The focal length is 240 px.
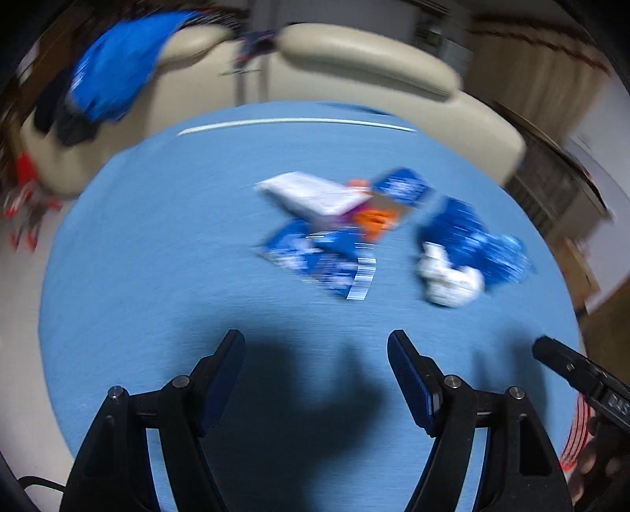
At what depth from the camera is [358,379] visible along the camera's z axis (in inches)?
5.94

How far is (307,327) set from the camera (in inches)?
6.64

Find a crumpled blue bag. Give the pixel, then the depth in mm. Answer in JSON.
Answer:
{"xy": [469, 236], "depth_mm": 188}

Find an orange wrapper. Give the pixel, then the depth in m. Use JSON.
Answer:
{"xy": [373, 220], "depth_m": 0.217}

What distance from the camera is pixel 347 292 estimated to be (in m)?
0.186

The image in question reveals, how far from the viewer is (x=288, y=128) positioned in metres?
0.386

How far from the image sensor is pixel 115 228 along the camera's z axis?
19.0 cm

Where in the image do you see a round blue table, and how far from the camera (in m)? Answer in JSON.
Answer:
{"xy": [157, 256], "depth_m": 0.181}

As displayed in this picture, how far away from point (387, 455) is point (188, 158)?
39.4 cm

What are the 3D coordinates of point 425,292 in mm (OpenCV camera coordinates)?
(103, 21, 206)

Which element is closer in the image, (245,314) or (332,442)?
(332,442)

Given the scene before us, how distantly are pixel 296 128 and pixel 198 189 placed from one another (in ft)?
0.795

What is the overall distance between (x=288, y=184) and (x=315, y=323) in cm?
13.7

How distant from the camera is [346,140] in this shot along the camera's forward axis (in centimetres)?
39.0

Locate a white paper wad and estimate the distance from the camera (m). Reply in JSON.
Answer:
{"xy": [448, 276], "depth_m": 0.182}

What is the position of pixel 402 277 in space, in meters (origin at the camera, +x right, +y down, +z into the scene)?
(0.081, 0.007, 0.212)

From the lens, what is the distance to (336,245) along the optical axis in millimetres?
187

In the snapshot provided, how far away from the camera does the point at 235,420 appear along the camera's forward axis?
12.1 cm

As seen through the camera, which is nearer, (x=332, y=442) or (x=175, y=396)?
(x=175, y=396)

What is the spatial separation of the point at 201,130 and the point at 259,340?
1.270 feet
